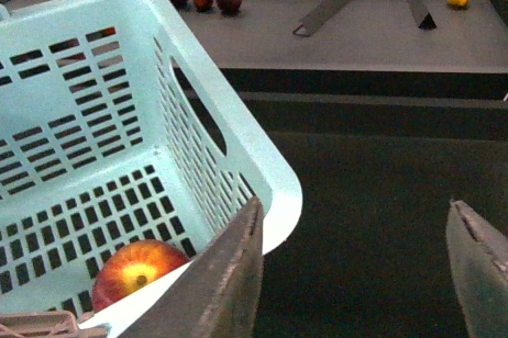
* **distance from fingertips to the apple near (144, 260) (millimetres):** 290
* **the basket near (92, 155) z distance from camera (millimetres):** 451
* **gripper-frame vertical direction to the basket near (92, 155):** down
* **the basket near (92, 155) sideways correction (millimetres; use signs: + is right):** -244
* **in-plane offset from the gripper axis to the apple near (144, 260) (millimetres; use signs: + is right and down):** [-143, 195]
